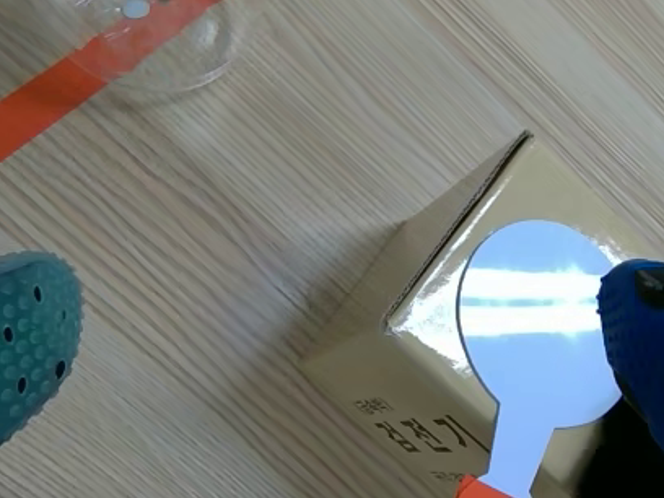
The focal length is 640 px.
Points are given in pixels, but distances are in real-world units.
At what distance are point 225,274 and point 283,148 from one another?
69mm

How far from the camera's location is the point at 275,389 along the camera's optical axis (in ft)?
0.91

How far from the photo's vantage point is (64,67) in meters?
0.29

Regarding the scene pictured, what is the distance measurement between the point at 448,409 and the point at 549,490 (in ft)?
0.14

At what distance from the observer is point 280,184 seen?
30.4 cm

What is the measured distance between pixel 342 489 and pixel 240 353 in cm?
7.3

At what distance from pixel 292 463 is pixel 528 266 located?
0.13 m

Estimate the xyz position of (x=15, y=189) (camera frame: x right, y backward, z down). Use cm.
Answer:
(-12.7, -26.9, -2.4)

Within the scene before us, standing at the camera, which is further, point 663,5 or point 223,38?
point 663,5

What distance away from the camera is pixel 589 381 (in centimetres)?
20.2

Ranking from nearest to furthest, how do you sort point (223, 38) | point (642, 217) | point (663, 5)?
point (223, 38), point (642, 217), point (663, 5)

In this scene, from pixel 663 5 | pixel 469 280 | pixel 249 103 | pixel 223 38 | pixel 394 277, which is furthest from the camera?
pixel 663 5

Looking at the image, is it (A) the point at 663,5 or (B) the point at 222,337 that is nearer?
(B) the point at 222,337

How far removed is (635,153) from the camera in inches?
15.07

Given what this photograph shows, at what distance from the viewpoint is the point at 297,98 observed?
1.048ft

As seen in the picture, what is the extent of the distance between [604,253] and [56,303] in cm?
18.1

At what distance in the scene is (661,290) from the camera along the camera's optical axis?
9.1 cm

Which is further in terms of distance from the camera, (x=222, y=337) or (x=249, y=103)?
(x=249, y=103)

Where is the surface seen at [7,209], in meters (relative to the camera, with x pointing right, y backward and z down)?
(-0.128, -0.266, -0.016)

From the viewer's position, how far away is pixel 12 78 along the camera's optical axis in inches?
11.09

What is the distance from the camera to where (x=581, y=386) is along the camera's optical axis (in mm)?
201

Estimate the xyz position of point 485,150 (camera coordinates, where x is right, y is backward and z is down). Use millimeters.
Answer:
(85, -347, -54)

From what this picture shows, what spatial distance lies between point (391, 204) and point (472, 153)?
0.199 ft
